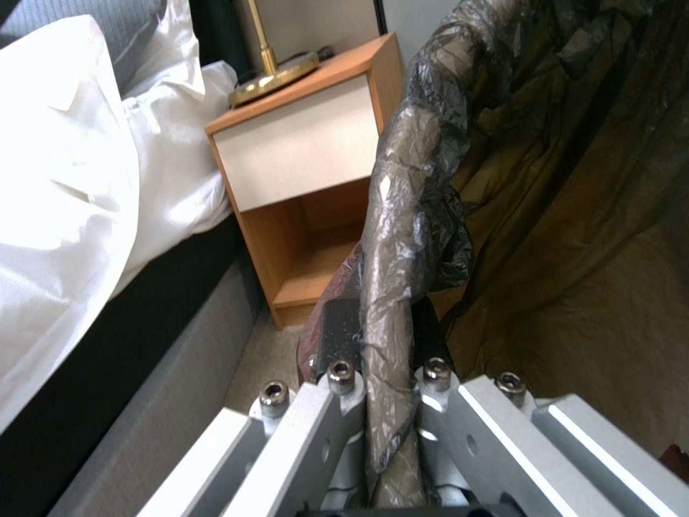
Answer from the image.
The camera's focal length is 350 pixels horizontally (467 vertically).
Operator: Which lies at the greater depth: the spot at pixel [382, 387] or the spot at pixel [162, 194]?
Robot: spot at pixel [162, 194]
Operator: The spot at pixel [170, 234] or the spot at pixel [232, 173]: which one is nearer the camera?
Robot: spot at pixel [170, 234]
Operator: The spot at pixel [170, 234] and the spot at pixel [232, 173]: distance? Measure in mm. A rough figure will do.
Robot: 170
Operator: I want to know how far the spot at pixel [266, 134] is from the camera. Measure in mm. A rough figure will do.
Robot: 696
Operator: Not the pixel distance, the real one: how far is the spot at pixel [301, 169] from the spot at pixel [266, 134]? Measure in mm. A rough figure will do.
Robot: 85
